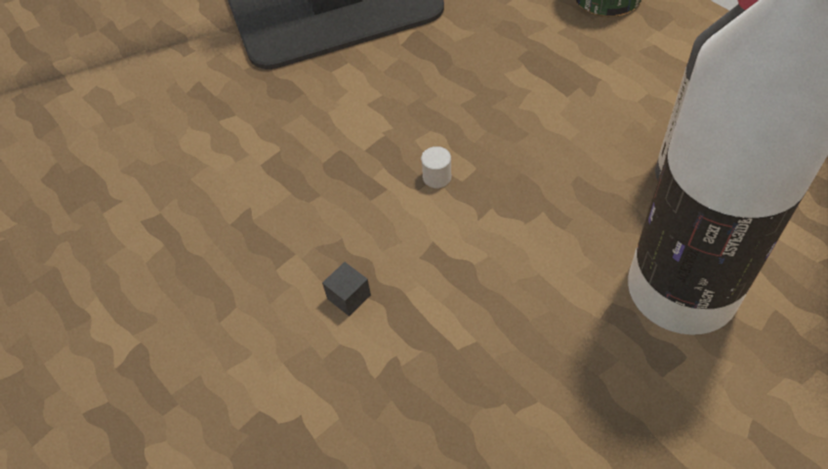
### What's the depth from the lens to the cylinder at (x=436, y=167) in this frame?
The camera is 67.1 cm from the cylinder at (x=436, y=167).

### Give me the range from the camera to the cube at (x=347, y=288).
I'd estimate 60.7 cm.

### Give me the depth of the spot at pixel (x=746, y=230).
About 47.9 cm from the camera.

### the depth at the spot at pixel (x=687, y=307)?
It's about 56.4 cm away.

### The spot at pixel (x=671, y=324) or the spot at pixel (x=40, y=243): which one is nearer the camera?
The spot at pixel (x=671, y=324) sits closer.

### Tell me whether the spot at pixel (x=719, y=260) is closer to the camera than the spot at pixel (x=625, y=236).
yes

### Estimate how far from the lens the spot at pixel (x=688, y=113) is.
Around 45.1 cm.

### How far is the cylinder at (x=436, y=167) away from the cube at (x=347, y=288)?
About 14.1 cm, straight-line.

